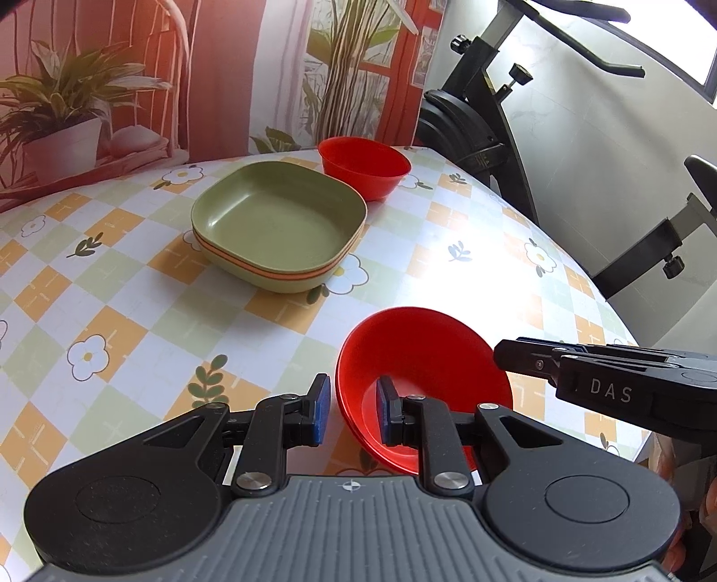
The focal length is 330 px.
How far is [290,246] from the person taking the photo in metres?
0.313

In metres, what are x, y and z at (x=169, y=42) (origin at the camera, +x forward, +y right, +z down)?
(0.321, -0.265, -0.379)

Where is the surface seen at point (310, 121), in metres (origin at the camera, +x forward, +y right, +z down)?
(0.583, -0.080, -0.352)

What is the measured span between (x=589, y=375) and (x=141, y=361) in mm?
276

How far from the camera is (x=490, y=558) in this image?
37mm

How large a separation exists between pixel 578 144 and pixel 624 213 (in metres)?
0.235

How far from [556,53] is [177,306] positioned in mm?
1098

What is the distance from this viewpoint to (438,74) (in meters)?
0.756

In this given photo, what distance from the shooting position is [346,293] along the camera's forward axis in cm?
29.9

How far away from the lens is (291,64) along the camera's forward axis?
18.55 inches

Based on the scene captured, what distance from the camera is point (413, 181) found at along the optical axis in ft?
1.551

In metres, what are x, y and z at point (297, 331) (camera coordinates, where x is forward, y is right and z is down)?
(0.263, -0.043, 0.023)

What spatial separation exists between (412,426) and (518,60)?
3.664 feet

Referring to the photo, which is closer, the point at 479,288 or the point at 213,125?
the point at 479,288

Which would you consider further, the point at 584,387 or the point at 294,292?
the point at 294,292

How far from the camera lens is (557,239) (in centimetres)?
89.0

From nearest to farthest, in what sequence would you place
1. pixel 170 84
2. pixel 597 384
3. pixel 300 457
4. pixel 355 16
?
pixel 597 384
pixel 300 457
pixel 170 84
pixel 355 16

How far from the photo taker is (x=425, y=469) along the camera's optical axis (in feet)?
0.207

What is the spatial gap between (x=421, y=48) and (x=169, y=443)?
2.558ft

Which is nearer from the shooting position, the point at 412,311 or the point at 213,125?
the point at 412,311

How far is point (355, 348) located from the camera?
7.31 inches

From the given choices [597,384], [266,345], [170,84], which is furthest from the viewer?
[170,84]

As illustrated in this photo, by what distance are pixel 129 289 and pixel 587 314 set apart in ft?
1.720
